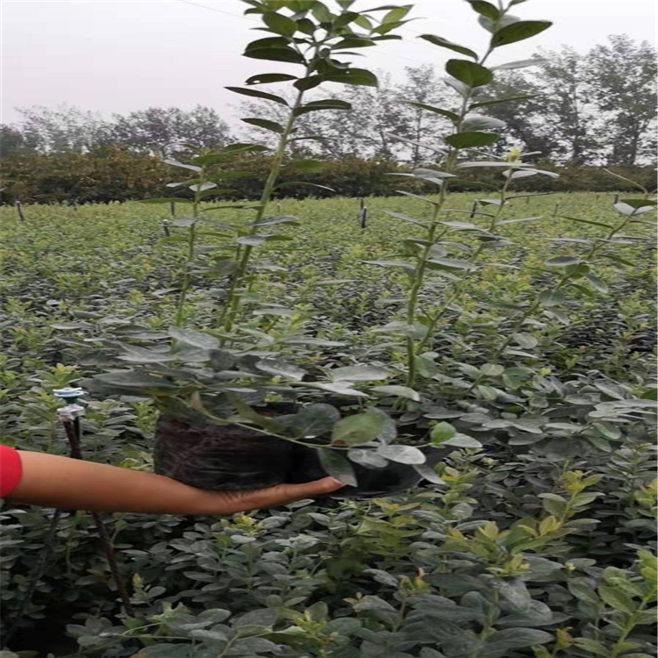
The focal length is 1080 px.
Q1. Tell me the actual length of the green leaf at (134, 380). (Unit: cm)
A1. Measured end to end, the green leaf at (134, 380) is approximately 9 cm.

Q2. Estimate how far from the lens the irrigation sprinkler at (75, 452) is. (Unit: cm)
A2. The camera is separated from the irrigation sprinkler at (75, 452) by 128 cm.

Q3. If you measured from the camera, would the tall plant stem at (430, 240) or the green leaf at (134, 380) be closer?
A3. In this photo, of the tall plant stem at (430, 240) and the green leaf at (134, 380), the one closer to the camera is the green leaf.

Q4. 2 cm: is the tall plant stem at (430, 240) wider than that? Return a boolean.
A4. false

